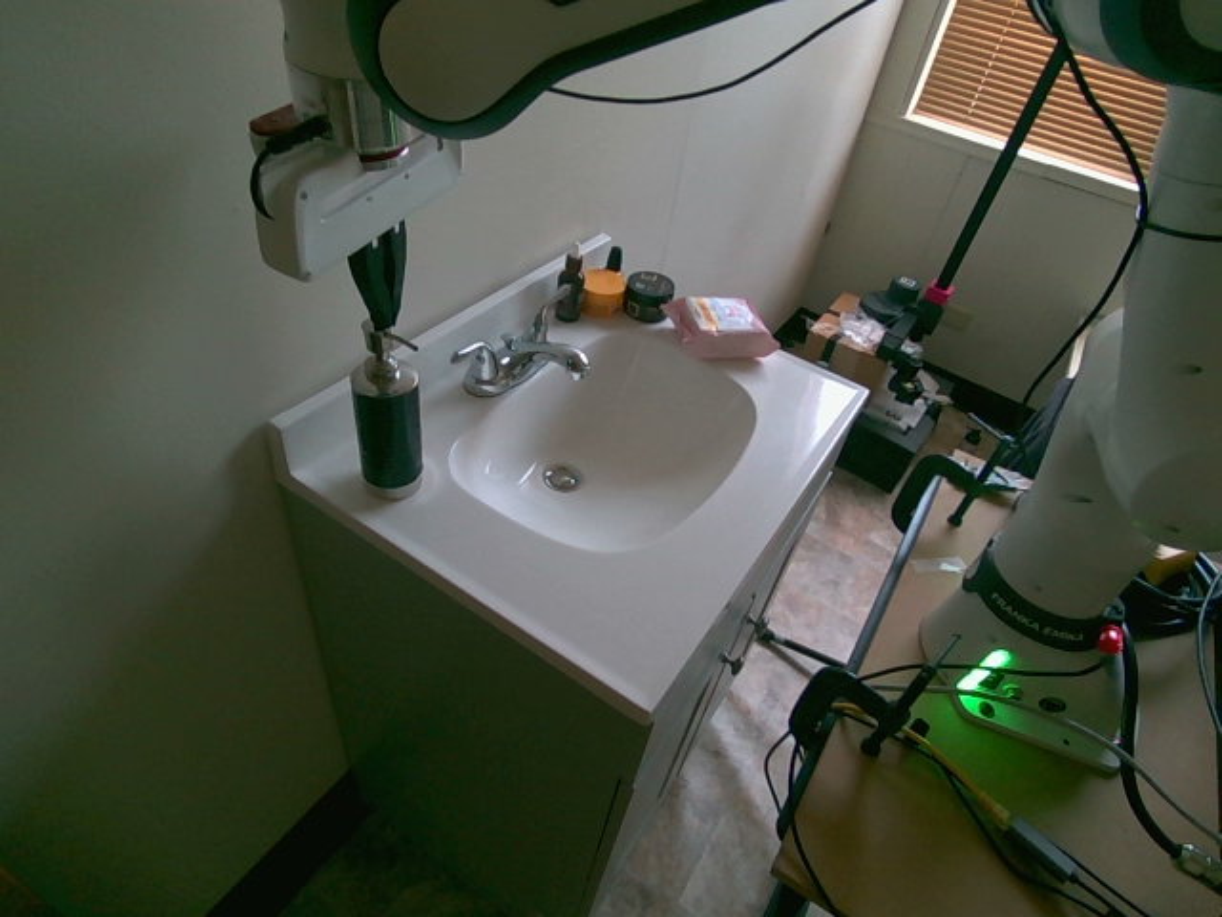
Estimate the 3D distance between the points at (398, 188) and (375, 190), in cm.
2.6
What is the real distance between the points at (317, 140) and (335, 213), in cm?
4.8
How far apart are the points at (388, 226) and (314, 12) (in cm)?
17.1
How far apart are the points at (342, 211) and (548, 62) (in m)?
0.219
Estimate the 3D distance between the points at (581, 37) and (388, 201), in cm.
24.8
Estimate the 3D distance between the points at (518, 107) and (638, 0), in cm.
8.4
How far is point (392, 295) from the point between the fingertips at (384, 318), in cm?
3.1
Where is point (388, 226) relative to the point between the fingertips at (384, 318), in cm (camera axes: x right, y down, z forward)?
2.3, -6.1, -6.7
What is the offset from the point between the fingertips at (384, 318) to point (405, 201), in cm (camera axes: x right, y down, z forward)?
3.9, -7.9, -7.3
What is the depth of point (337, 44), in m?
0.473
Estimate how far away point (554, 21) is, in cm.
38.6
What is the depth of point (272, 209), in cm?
50.4
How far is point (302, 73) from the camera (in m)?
0.491
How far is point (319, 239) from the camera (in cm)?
53.5
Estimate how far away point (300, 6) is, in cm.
45.9
